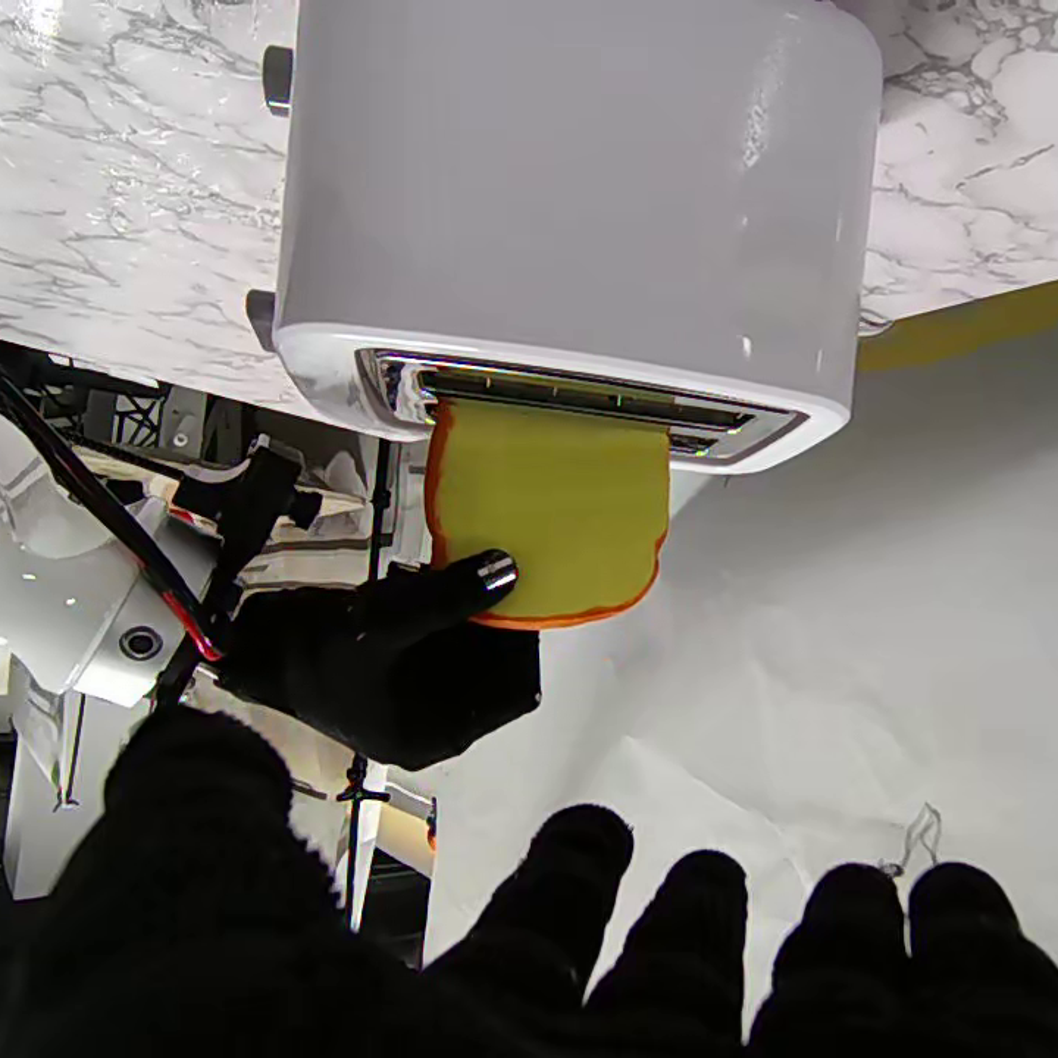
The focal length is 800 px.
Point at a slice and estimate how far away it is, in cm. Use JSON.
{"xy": [553, 515], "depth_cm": 34.3}
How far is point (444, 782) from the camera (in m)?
1.227
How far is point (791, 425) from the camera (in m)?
0.325
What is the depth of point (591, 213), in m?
0.271
